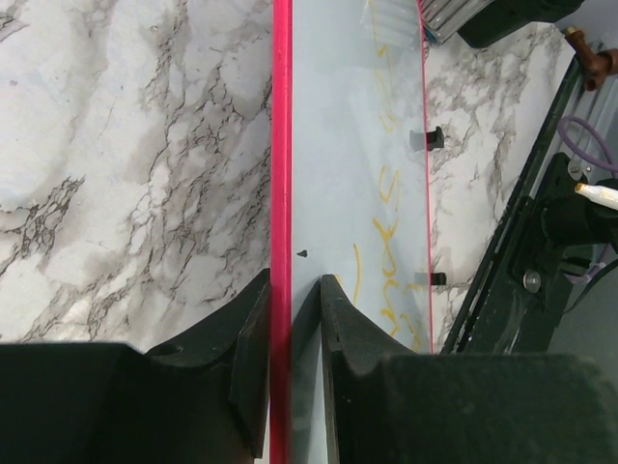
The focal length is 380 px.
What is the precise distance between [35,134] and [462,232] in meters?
0.419

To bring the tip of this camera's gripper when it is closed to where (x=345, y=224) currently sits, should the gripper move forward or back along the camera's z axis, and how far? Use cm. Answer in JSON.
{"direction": "forward", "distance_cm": 2.3}

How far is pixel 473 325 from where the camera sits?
17.17 inches

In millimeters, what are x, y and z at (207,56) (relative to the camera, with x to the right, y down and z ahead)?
(-93, -160, 333)

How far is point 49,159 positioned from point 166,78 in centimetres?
11.2

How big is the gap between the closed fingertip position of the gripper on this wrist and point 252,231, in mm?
196

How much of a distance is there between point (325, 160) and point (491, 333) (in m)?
0.384

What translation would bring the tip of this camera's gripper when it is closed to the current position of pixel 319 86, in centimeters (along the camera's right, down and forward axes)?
(0.9, -8.0, 0.5)

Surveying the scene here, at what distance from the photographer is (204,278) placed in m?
0.318

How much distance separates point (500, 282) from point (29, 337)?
47.0cm

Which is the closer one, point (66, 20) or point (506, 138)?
point (66, 20)

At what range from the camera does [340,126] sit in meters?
0.172

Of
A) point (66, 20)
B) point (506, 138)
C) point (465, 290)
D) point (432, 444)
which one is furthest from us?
point (506, 138)

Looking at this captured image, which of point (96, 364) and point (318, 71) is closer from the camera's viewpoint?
point (96, 364)

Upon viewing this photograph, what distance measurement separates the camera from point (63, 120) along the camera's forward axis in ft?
0.934

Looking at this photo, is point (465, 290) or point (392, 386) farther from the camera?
point (465, 290)

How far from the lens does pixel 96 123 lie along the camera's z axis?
0.964ft

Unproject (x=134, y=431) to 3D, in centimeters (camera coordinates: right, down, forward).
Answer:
(-1.7, 1.9, 3.6)

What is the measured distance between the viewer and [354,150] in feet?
0.611

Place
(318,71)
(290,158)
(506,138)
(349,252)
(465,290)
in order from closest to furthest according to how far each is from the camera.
(290,158) → (318,71) → (349,252) → (465,290) → (506,138)

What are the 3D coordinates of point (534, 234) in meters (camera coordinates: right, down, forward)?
(0.283, -0.003, 0.476)

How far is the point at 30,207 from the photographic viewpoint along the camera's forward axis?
0.272 metres

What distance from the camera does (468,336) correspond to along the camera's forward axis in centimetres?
43.2

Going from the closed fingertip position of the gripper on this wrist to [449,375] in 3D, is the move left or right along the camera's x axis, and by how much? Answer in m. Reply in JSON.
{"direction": "right", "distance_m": 0.018}

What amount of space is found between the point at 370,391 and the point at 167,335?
0.997 feet

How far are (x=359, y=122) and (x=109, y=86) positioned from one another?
22.3cm

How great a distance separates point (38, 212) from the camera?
27.4 centimetres
